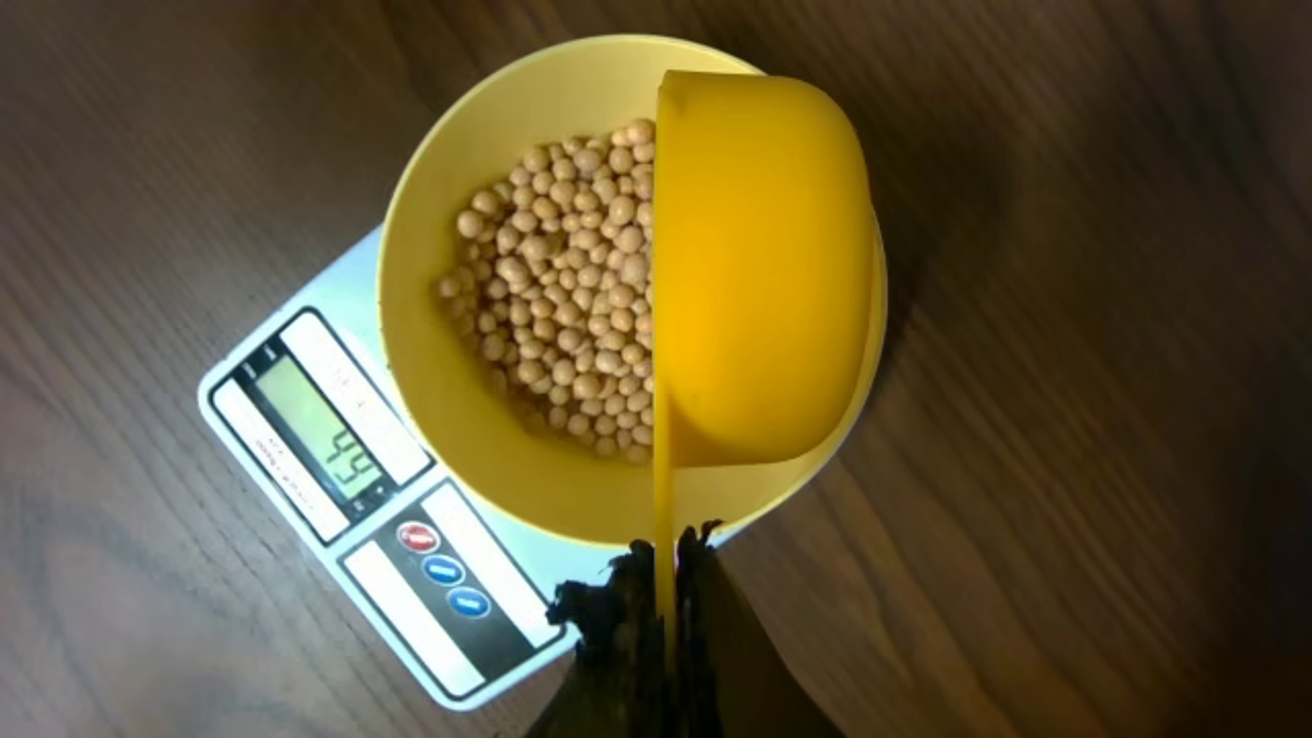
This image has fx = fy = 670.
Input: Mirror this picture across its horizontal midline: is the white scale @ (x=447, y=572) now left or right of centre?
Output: left
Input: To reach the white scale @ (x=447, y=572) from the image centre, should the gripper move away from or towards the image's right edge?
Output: away from
